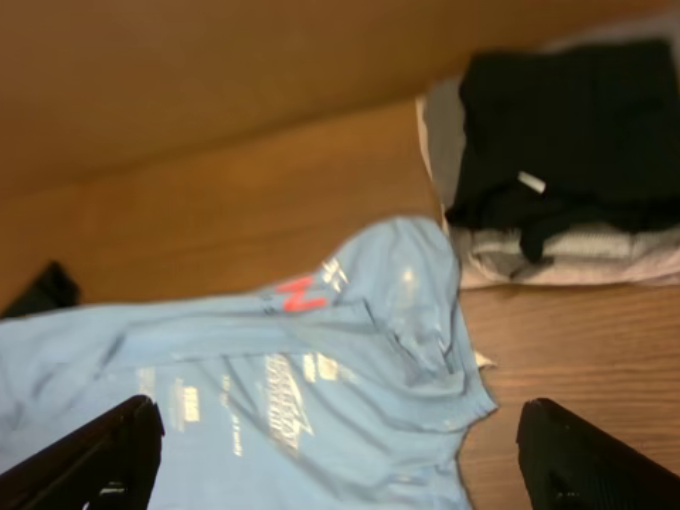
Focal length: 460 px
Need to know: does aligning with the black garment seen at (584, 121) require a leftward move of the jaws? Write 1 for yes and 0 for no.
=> 0
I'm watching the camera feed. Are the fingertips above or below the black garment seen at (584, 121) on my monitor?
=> The fingertips appear below the black garment seen at (584, 121) in the image.
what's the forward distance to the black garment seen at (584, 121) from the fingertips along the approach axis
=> In the gripper's forward direction, the gap from the tips to the black garment seen at (584, 121) measures 358 mm.
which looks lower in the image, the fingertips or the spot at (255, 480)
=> The spot at (255, 480) is lower in the image.
